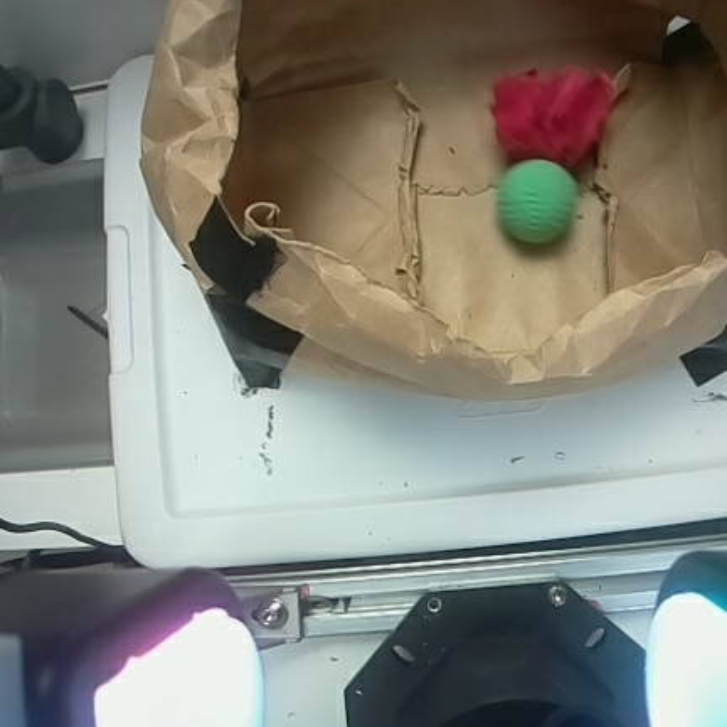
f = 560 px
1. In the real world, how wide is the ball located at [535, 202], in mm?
40 mm.
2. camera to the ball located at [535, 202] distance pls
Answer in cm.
26.9 cm.
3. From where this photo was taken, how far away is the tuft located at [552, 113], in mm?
261 mm.
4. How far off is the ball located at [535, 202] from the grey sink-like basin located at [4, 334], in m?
0.312 m.
